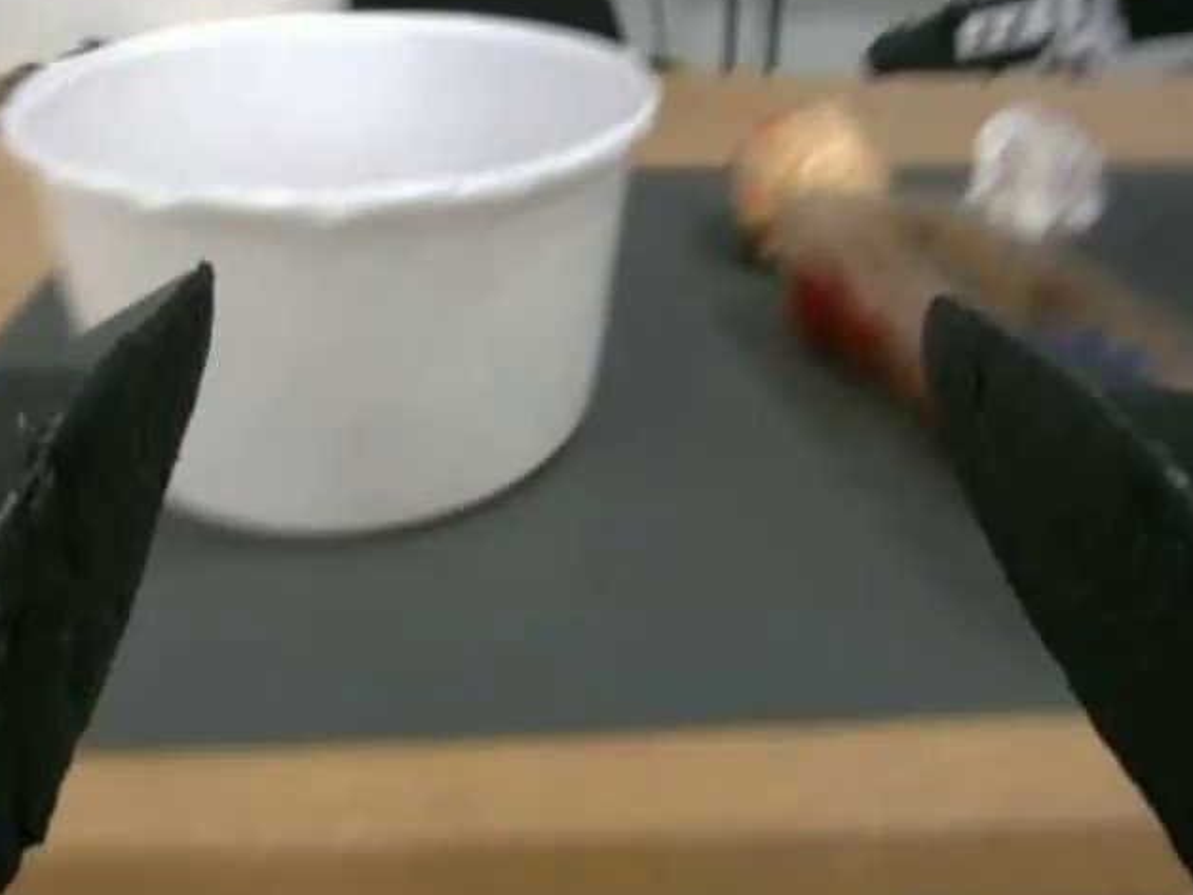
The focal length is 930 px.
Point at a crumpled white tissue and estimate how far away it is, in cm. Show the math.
Position in the image: (1036, 170)
Edges: (971, 162), (1104, 186)
Span in pixels = √((1104 - 971)² + (186 - 162)²) = 135 px
Real span ≈ 6.5 cm
Depth = focal length × real span / span in pixels = 930 × 6.5 / 135 = 44.8 cm
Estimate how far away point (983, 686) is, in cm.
24.4
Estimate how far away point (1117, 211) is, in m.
0.503
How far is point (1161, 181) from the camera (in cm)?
54.7
